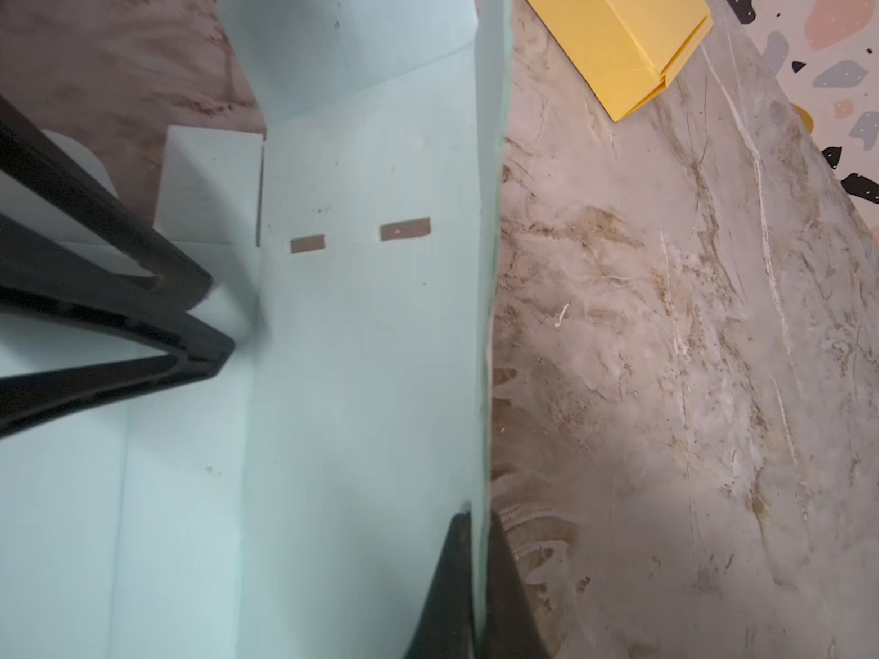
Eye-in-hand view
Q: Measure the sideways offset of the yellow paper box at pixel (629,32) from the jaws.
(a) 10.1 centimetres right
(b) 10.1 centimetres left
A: (a) 10.1 centimetres right
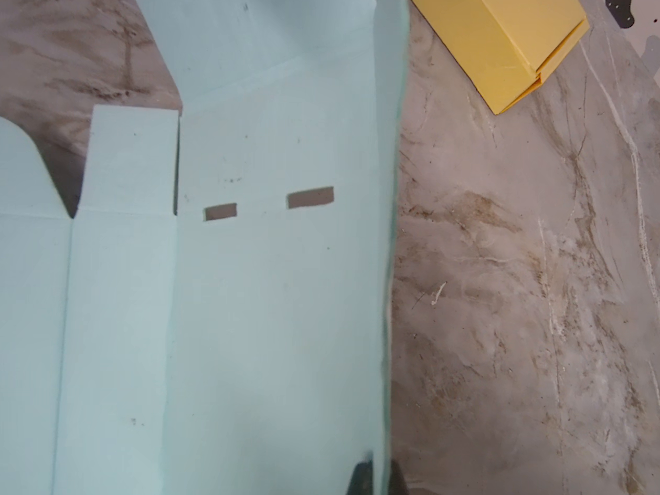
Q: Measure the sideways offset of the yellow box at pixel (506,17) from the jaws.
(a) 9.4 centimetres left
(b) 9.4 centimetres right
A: (b) 9.4 centimetres right
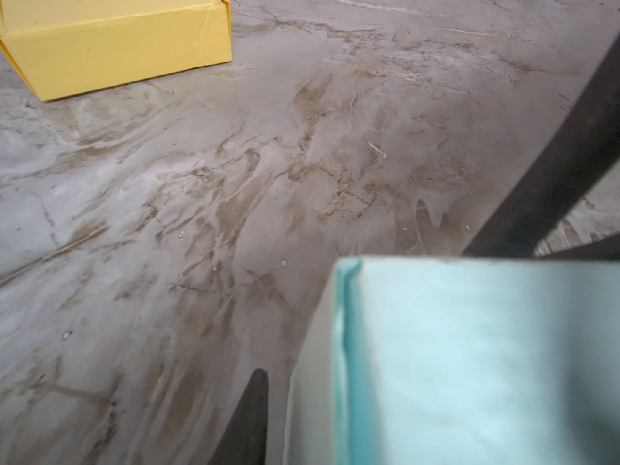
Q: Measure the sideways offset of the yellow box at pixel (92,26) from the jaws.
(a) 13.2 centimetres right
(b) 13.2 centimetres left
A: (b) 13.2 centimetres left
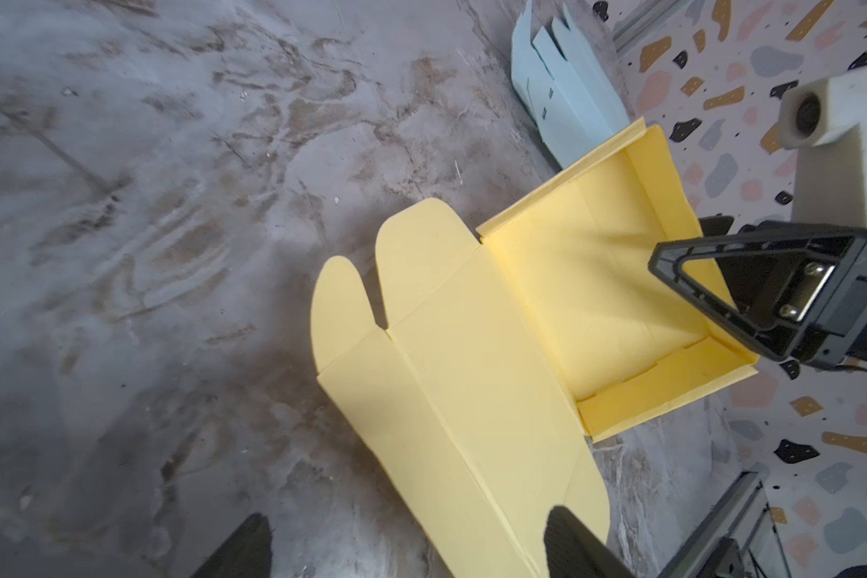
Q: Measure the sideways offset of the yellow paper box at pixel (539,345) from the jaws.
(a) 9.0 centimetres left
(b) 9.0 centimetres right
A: (b) 9.0 centimetres right
